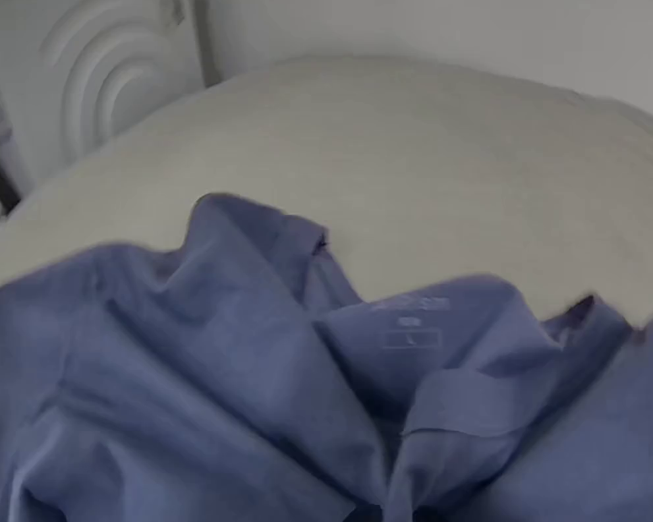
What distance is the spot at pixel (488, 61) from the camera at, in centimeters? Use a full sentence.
The spot at pixel (488, 61) has a depth from the camera of 79.9 cm.
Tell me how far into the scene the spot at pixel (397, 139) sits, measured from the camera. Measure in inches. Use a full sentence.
Measured from the camera, the spot at pixel (397, 139) is 12.6 in away.
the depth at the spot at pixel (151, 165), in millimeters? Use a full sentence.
The z-distance from the camera to the spot at pixel (151, 165) is 344 mm.
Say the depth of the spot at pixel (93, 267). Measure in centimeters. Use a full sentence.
In this image, the depth of the spot at pixel (93, 267) is roughly 18.8 cm.
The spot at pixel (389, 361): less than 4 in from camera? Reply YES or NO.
NO.
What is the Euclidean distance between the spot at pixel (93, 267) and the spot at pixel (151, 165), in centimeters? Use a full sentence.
In the real scene, the spot at pixel (93, 267) and the spot at pixel (151, 165) are separated by 18.8 cm, point to point.
